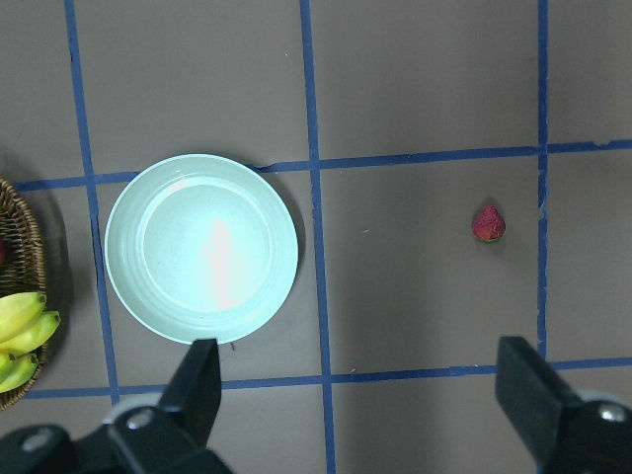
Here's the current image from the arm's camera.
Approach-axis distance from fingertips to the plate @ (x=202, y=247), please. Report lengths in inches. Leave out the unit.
12.8
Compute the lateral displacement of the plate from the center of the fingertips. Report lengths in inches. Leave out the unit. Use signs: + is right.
-5.8
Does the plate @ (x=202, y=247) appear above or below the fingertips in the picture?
above
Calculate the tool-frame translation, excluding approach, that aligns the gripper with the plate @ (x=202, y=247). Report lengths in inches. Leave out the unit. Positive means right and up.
(-5.8, -1.7)
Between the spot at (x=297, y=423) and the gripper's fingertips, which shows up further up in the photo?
the gripper's fingertips
